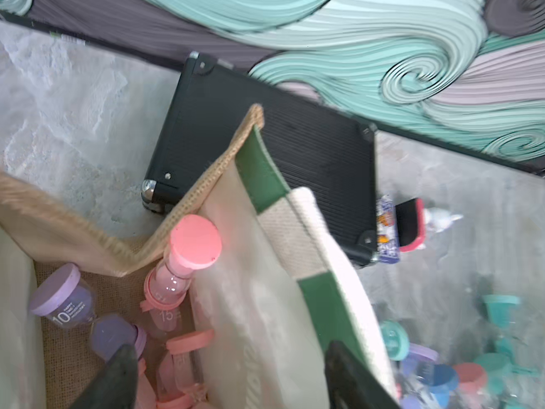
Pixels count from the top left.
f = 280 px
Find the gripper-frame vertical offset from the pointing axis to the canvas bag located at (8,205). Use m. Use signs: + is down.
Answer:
-0.032
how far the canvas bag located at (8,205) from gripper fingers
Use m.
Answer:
0.105
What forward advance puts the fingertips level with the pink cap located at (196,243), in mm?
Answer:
116
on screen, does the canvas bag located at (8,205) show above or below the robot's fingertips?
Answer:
above
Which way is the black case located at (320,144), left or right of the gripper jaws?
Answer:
right
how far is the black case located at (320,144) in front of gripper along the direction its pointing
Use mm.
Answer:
310
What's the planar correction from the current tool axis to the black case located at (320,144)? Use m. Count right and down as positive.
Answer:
[0.124, 0.031]
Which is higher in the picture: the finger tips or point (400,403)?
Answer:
the finger tips
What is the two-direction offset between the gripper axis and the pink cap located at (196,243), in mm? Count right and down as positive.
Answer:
[-27, 44]
